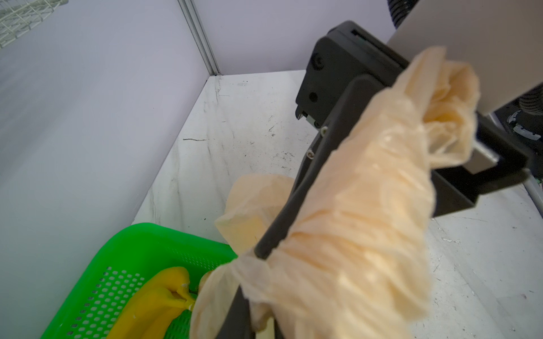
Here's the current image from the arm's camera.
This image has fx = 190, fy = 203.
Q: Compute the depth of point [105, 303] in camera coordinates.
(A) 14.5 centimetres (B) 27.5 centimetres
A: B
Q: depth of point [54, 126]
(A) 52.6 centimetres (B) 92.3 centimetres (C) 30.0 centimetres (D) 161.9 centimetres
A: C
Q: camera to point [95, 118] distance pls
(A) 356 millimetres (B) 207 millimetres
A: A
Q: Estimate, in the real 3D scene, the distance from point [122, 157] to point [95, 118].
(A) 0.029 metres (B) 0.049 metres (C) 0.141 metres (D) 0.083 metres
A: D
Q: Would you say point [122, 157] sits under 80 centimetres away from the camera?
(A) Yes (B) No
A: A
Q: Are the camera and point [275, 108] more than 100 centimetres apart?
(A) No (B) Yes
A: A
